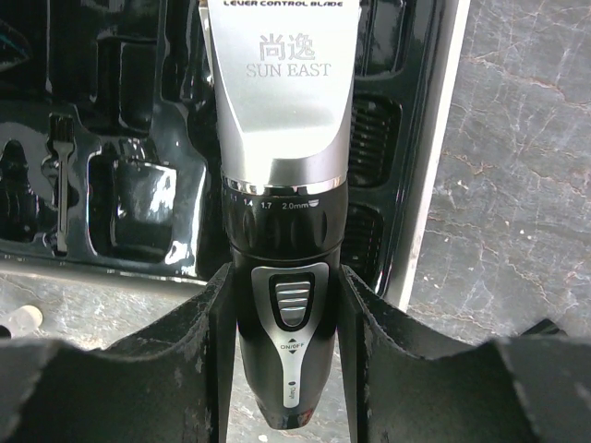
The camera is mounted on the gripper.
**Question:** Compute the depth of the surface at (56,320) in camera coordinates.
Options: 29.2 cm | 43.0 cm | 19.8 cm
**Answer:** 29.2 cm

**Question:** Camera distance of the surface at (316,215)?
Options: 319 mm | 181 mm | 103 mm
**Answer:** 103 mm

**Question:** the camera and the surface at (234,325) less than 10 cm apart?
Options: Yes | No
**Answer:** Yes

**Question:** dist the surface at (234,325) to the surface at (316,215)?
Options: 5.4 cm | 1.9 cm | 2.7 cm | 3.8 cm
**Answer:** 3.8 cm

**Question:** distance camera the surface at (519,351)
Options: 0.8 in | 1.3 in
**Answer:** 1.3 in

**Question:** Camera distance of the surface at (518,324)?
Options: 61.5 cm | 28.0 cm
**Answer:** 28.0 cm

